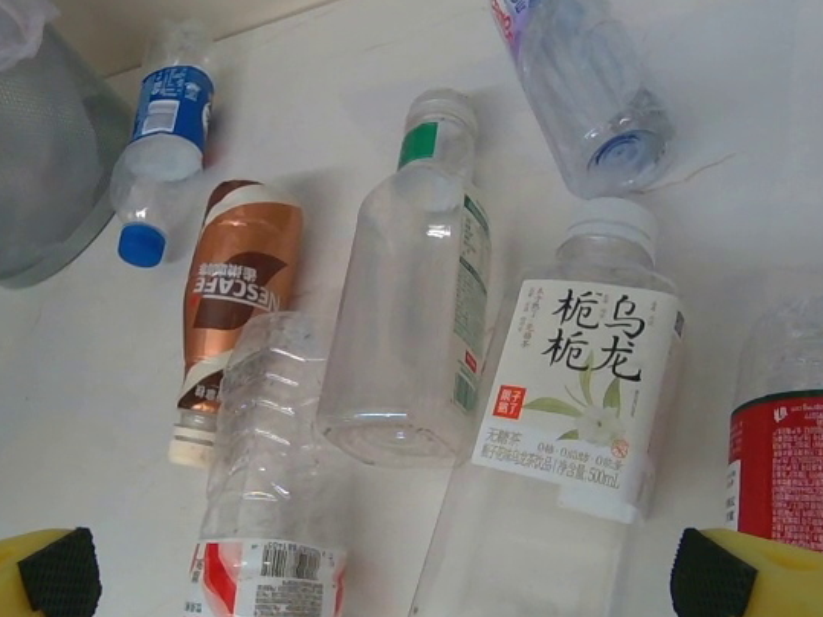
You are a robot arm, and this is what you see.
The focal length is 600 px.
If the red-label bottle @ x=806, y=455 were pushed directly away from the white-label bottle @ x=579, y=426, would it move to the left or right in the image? right
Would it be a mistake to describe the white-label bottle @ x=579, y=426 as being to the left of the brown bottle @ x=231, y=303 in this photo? yes
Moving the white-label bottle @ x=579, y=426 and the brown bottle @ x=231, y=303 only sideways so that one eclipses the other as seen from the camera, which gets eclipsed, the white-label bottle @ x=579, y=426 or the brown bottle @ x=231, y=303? the brown bottle
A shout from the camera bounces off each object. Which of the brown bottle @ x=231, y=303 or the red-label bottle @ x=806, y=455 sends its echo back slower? the brown bottle
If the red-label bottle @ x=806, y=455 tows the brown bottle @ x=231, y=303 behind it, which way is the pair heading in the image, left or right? right
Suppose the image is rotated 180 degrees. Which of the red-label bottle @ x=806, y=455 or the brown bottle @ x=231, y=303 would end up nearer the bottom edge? the brown bottle
